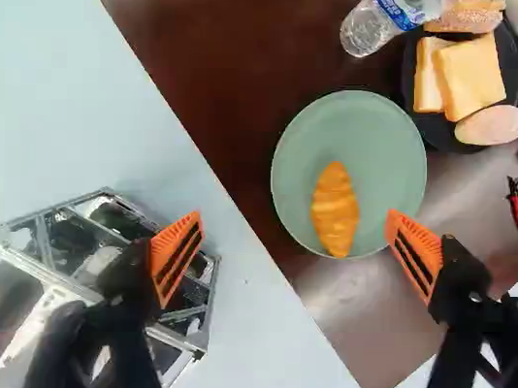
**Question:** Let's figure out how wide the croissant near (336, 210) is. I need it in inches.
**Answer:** 2.7 inches

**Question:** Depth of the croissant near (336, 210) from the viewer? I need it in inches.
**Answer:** Looks like 12.8 inches.

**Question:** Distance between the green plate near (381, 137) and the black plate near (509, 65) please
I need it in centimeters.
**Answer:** Somewhere around 28.7 centimeters.

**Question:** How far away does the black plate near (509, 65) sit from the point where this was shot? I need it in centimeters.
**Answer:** Around 41.2 centimeters.

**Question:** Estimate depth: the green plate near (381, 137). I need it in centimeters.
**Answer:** Its depth is about 37.3 centimeters.

